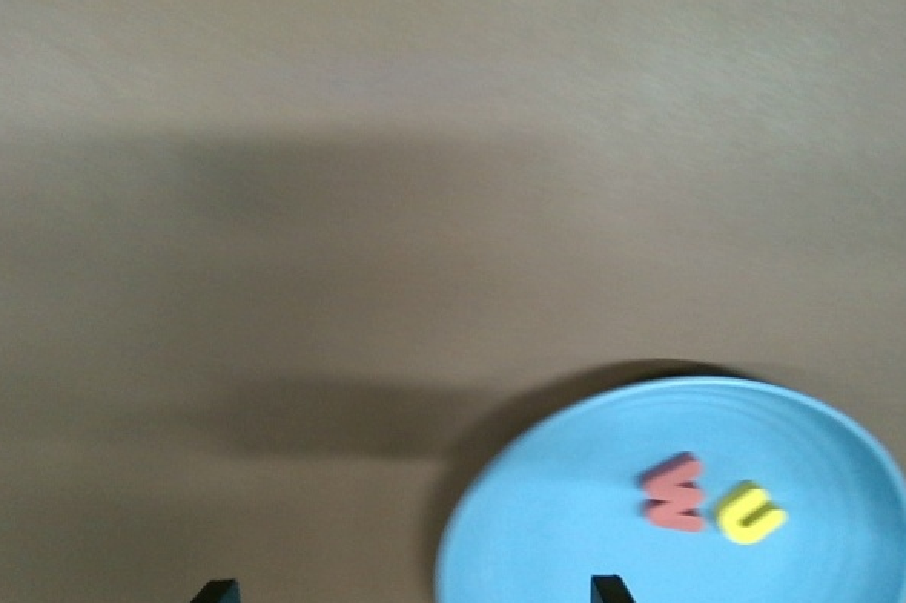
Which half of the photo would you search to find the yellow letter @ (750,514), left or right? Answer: right
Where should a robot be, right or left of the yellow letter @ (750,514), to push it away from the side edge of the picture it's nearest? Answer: right
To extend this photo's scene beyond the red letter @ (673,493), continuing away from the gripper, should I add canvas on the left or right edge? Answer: right
